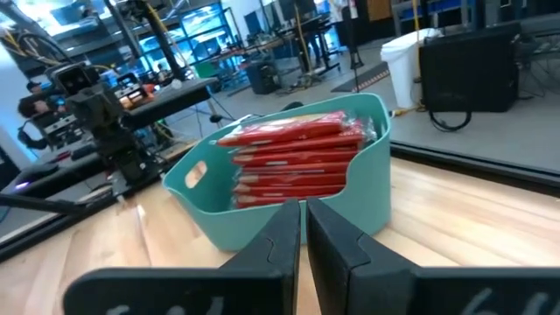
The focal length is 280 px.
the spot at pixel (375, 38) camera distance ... 513.4 centimeters.
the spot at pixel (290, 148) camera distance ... 34.8 centimeters.
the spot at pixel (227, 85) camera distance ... 544.2 centimeters.
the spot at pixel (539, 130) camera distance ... 167.0 centimeters.
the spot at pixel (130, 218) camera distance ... 56.0 centimeters.
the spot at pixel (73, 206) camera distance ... 63.1 centimeters.
